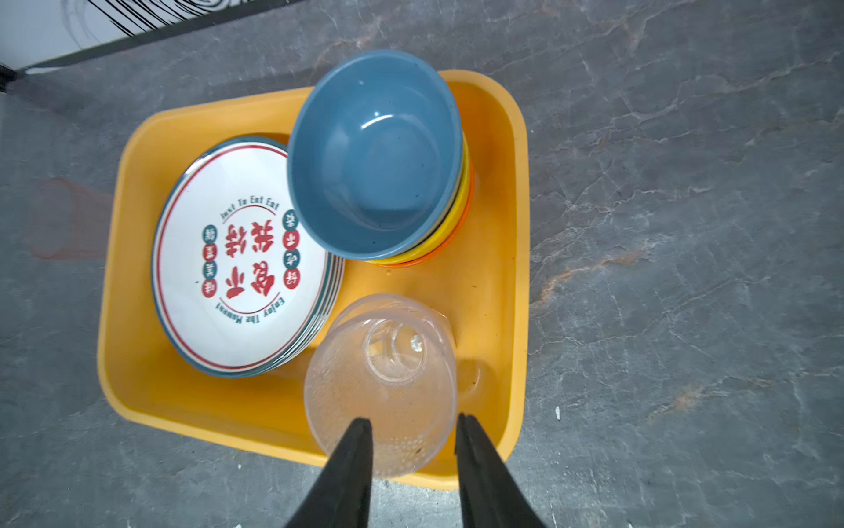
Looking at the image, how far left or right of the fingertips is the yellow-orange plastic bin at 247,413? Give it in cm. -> That's 13.4cm to the left.
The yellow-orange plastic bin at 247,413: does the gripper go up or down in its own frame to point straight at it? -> It's down in the gripper's frame.
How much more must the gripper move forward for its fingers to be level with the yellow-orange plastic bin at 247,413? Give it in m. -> Roughly 0.105m.
